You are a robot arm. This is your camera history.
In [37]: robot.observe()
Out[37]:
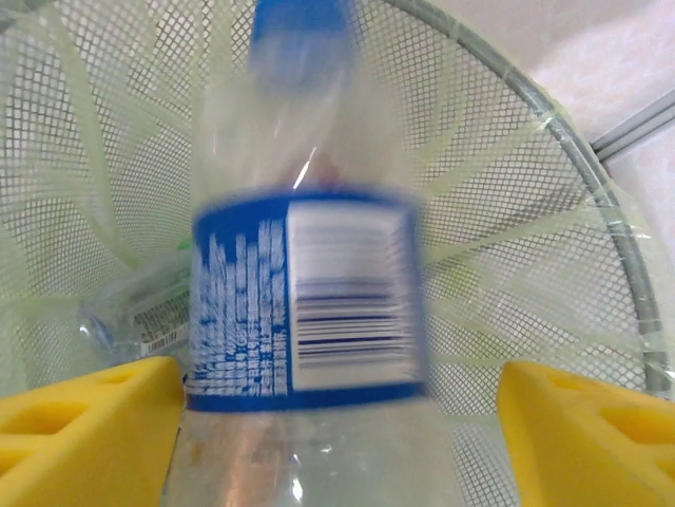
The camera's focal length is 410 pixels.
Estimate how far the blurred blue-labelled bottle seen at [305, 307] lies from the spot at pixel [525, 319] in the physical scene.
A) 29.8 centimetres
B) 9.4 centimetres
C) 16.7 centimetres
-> C
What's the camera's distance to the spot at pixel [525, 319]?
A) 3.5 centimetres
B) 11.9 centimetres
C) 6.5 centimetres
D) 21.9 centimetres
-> D
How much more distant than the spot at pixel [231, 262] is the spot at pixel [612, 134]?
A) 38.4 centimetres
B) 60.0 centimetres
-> B
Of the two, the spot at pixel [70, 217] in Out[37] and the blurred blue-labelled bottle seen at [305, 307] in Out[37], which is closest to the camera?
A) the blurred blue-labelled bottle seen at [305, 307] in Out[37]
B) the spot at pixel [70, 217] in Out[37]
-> A
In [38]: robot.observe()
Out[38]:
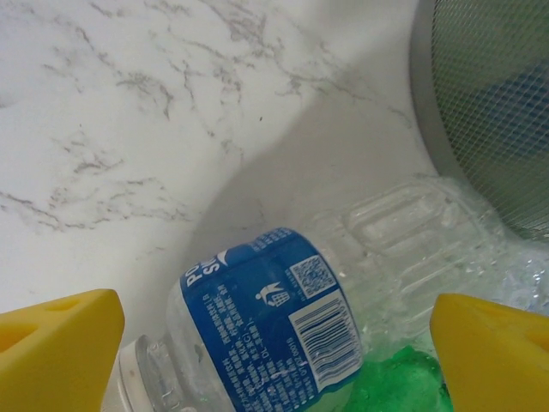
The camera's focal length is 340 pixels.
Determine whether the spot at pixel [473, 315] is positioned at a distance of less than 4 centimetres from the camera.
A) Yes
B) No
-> B
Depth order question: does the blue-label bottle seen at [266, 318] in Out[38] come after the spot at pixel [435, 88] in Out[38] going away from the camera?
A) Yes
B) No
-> B
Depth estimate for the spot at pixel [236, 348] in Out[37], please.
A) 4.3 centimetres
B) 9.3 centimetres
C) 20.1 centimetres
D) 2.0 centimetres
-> B
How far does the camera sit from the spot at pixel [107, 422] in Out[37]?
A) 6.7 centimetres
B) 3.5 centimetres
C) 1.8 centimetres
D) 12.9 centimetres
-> A
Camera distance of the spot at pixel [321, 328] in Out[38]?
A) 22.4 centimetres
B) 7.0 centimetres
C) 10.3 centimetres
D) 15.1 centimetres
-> C
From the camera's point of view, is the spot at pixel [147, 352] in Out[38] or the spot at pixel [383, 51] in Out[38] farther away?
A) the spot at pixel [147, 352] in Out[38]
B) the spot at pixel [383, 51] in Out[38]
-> B
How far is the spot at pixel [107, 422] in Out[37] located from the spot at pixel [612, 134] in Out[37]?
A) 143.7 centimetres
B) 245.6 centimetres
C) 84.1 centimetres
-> C
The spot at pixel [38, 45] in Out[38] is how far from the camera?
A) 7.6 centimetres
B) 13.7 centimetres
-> B
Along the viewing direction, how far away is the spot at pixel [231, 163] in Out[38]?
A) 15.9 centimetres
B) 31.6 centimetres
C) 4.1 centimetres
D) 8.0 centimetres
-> A
